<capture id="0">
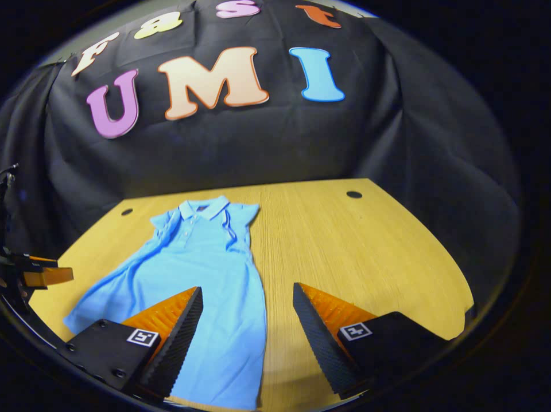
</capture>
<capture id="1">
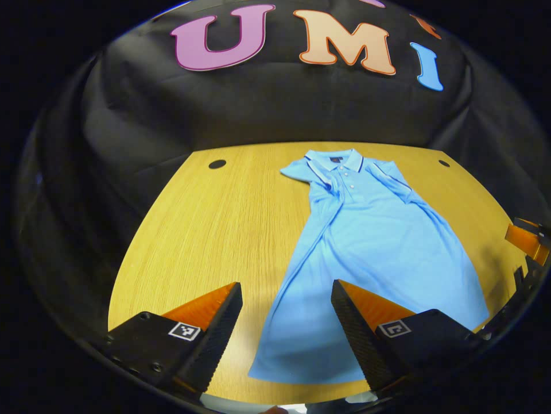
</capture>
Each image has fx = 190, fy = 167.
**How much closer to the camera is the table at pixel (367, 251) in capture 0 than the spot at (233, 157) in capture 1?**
19.9 centimeters

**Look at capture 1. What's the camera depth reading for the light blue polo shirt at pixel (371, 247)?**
24.5 centimeters

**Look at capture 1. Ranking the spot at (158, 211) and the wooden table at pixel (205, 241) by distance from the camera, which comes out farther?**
The spot at (158, 211)

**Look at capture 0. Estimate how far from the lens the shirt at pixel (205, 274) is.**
29.3 centimeters

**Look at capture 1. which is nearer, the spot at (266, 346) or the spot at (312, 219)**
The spot at (266, 346)

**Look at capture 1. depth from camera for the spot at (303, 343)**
15.2 centimeters

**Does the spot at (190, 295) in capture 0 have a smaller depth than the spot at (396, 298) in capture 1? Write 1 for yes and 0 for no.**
1

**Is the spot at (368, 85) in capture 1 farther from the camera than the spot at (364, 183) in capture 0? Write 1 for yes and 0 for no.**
0

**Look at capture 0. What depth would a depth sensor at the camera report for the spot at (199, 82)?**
45.2 centimeters

